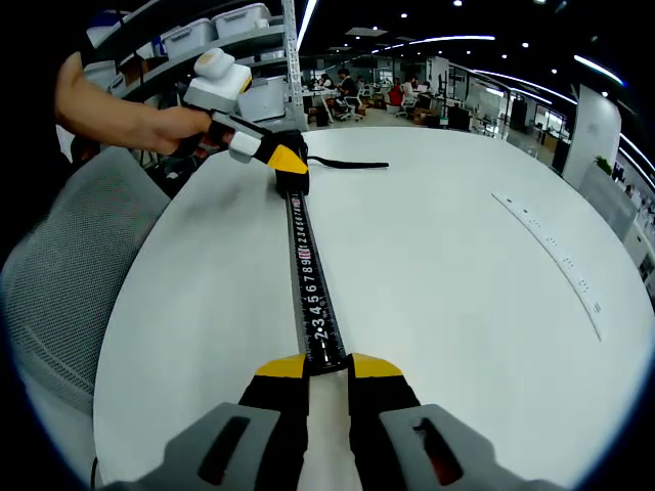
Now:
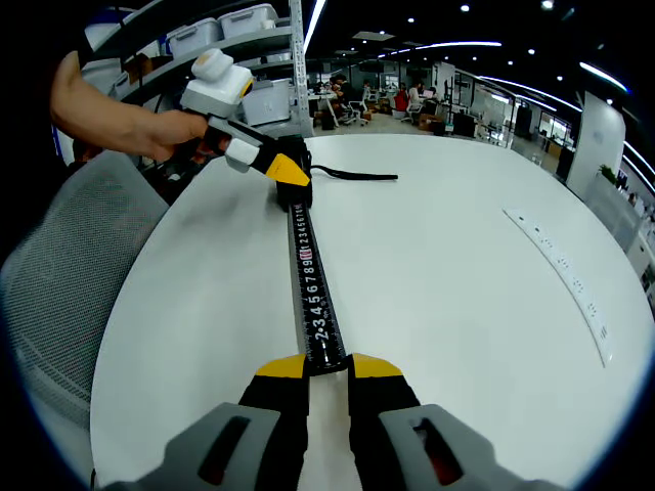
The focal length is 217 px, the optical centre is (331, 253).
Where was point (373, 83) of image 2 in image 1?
[366, 78]
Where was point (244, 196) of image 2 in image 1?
[244, 187]
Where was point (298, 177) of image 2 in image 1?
[297, 166]
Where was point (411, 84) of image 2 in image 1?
[405, 79]
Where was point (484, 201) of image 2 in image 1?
[477, 187]
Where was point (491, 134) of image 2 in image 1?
[486, 127]
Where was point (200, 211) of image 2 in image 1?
[201, 203]
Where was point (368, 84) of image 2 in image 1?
[362, 79]
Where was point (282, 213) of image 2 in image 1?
[282, 200]
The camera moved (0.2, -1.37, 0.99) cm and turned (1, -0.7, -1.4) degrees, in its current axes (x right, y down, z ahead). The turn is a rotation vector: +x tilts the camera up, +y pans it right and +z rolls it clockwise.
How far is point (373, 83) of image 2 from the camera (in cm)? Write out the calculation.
Same point in image 1: (366, 78)
Lens distortion: too large to triangulate
Depth ≈ 425.7 cm
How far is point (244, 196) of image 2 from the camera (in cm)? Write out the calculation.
Same point in image 1: (244, 187)
Lens distortion: too large to triangulate
Depth ≈ 31.5 cm
